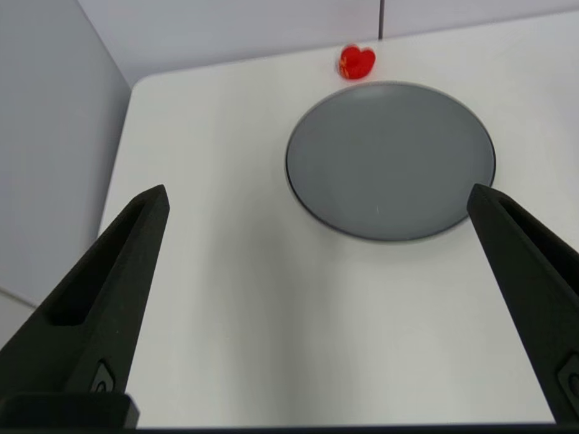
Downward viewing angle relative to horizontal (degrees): 58
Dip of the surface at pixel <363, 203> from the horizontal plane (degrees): 1
